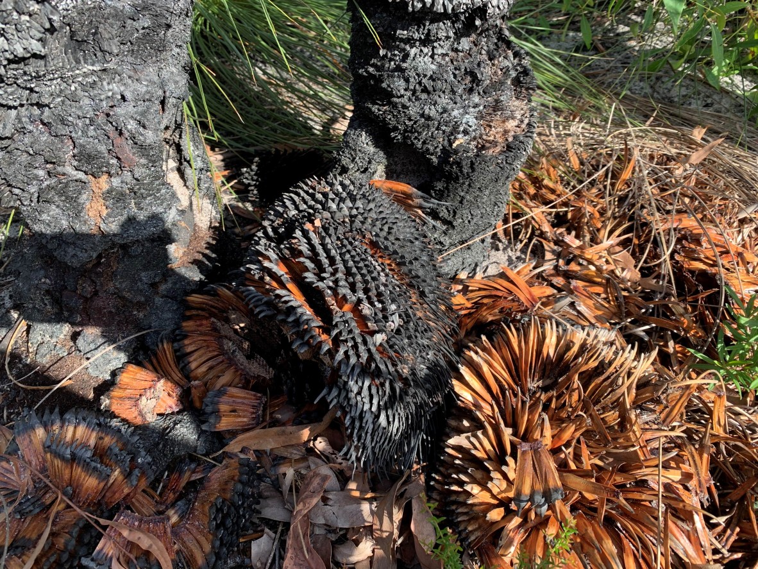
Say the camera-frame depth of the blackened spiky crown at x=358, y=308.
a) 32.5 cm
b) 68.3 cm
b)
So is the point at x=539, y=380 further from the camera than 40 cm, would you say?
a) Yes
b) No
a)
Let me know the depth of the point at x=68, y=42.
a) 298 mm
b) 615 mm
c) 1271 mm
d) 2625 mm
b)
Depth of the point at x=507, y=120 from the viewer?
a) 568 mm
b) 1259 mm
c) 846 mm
c)
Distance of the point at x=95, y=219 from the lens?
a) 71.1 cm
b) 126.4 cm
a)
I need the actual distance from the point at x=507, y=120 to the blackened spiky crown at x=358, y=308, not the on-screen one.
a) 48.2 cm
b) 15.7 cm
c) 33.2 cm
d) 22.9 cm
c)
